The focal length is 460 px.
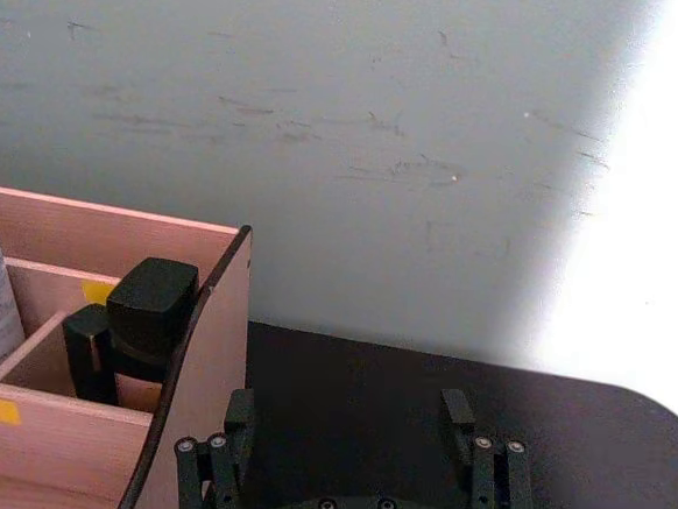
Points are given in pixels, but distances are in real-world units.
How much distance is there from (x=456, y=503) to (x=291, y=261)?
21.3 centimetres

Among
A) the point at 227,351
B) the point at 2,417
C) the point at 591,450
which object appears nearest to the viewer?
the point at 2,417

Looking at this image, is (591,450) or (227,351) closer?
(227,351)

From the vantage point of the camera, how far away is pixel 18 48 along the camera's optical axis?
0.320 meters

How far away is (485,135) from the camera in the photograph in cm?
32.3

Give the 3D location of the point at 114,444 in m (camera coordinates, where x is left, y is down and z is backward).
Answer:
(0.094, 0.080, -0.188)

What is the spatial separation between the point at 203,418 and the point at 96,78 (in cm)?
25.5

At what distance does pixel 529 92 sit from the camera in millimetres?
306

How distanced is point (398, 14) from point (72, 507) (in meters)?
0.324

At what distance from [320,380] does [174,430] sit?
180 millimetres

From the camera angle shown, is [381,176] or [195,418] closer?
[195,418]

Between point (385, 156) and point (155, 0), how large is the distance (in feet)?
0.608

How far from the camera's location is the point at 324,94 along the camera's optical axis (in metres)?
0.318

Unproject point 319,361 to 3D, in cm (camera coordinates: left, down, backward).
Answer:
(1.6, 8.7, -37.3)

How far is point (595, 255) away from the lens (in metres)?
0.360

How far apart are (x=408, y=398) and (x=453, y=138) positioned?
0.646 ft

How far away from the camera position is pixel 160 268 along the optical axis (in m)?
0.202

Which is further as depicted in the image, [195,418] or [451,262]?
[451,262]

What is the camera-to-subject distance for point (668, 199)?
1.095ft

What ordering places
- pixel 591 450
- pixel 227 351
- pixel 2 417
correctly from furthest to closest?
pixel 591 450 > pixel 227 351 > pixel 2 417

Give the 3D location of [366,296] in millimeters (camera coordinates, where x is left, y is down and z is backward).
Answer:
(-23, 36, -396)

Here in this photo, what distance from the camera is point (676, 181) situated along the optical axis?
0.327 metres

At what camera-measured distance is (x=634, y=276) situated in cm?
36.6
